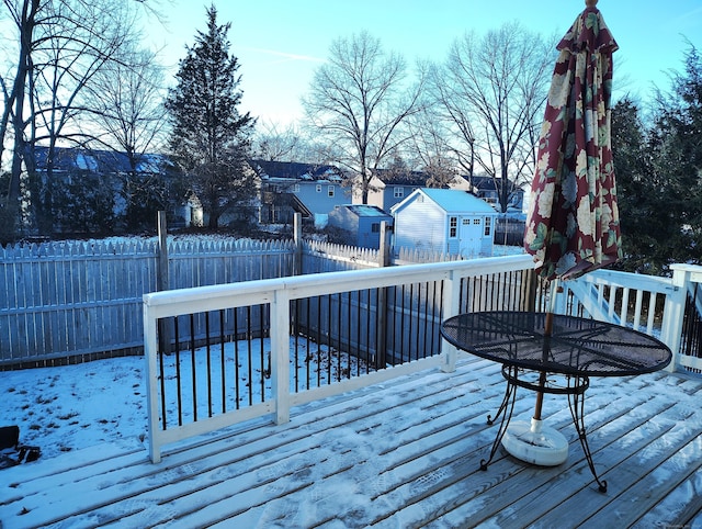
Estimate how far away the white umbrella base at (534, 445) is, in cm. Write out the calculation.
Endpoints: (503, 435), (568, 454)
Real size ~ 33.7 cm
Size in pixels = sqrt((568 - 503)**2 + (454 - 435)**2) = 68 px
Focal length ~ 460 px
Distance = focal length * real size / size in pixels = 460 * 33.7 / 68 = 228.0 cm
